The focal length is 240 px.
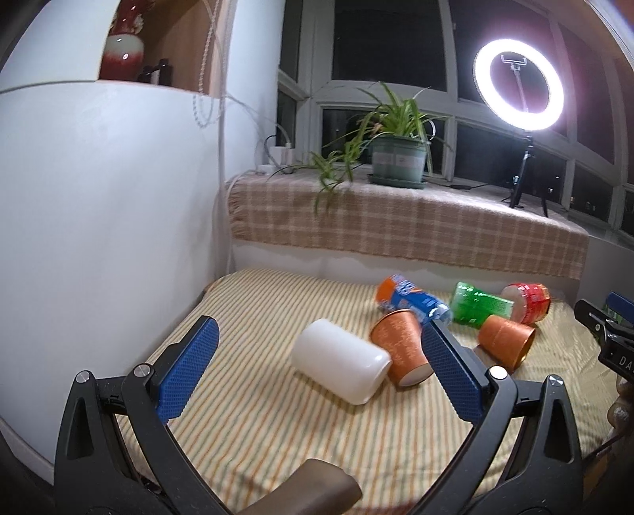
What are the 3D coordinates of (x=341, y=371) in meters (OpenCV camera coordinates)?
(0.024, 0.124, 0.228)

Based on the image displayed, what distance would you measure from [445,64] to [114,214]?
1.42m

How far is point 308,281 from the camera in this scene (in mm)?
512

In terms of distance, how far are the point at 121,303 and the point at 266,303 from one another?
0.26 meters

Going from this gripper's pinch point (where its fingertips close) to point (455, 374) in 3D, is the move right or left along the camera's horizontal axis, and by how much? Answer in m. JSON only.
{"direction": "right", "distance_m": 0.051}

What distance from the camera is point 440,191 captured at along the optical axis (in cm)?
53.0

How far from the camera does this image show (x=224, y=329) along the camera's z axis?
0.35m

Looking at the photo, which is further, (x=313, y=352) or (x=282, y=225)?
(x=282, y=225)

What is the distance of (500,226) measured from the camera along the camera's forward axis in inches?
15.82

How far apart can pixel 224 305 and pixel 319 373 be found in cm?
24.4

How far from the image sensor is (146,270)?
332 mm

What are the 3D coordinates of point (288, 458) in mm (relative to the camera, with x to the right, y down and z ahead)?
(-28, 200, 170)

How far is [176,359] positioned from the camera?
71 mm

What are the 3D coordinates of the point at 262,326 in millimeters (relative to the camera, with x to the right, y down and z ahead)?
(-87, 120, 369)

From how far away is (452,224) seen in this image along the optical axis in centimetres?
43.0

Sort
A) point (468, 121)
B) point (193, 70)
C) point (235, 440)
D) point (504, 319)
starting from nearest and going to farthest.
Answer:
point (235, 440), point (504, 319), point (193, 70), point (468, 121)

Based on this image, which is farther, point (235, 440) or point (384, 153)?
point (384, 153)

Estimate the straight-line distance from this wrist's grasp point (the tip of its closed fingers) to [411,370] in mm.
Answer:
178

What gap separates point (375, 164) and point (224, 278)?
440 millimetres

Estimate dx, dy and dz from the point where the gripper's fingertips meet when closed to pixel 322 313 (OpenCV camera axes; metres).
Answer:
(0.008, 0.072, 0.278)

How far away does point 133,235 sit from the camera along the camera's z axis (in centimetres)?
29.8

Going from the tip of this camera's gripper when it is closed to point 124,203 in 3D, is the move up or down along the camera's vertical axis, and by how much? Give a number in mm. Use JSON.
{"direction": "up", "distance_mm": 105}

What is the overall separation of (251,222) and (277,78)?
1.755 ft

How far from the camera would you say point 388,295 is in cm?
38.3

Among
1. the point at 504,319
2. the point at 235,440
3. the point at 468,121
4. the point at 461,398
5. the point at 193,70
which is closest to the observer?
the point at 461,398

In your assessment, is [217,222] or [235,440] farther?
[217,222]

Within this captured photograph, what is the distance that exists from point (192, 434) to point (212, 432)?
2.4 cm
